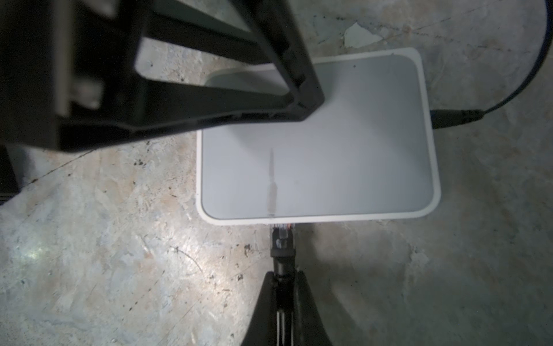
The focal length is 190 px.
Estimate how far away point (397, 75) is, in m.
0.088
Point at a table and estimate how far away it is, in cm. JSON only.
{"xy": [119, 239], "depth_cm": 11.3}
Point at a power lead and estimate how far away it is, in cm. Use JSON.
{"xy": [448, 118], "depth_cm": 9.7}
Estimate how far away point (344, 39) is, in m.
0.114
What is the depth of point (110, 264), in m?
0.112
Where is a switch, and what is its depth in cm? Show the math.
Pixel: (344, 150)
Endpoints: (196, 156), (432, 130)
Apparent span = sqrt((432 - 196)^2 + (156 - 130)^2) = 237 px
Actual span: about 10.6 cm
Distance = focal length * actual span / apparent span = 190 * 10.6 / 237 = 8.5 cm
